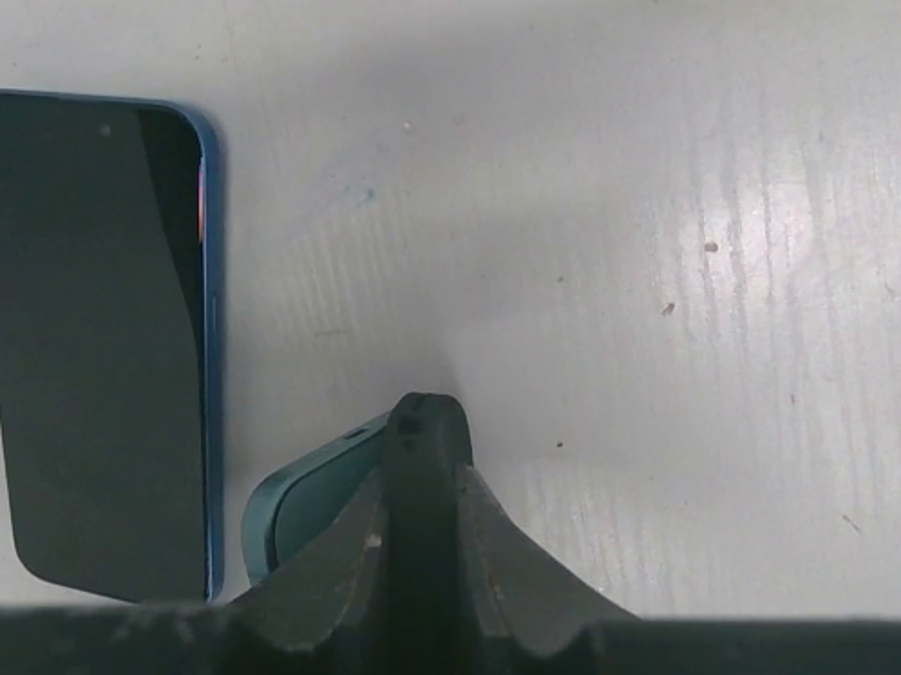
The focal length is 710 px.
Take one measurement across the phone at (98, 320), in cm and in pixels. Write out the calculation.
True size ≈ 14.4 cm
Opposite edges: (93, 97), (105, 593)
Apparent size = √((105 - 93)² + (593 - 97)²) = 496 px
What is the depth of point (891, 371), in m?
0.16
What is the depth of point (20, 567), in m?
0.23
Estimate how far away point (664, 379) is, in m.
0.17
